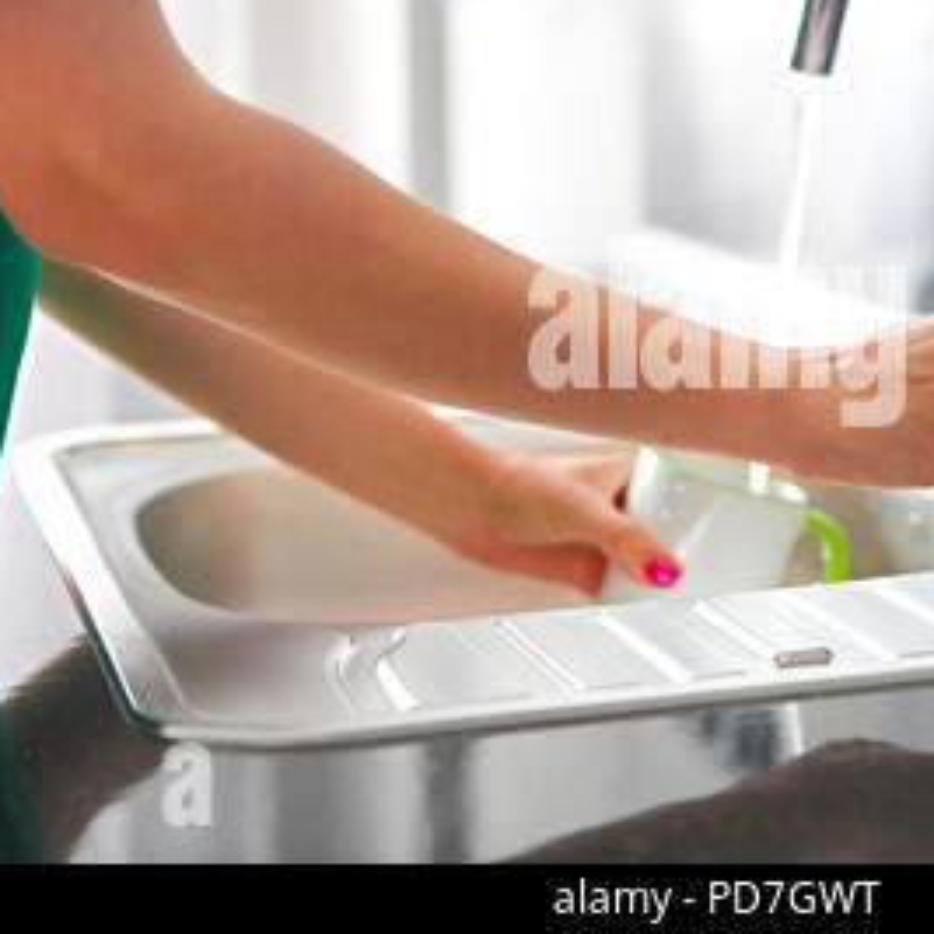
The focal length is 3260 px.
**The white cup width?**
0.07 m.

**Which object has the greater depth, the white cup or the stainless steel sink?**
The white cup.

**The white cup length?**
0.12 m.

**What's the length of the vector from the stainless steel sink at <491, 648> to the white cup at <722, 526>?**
0.35 m.

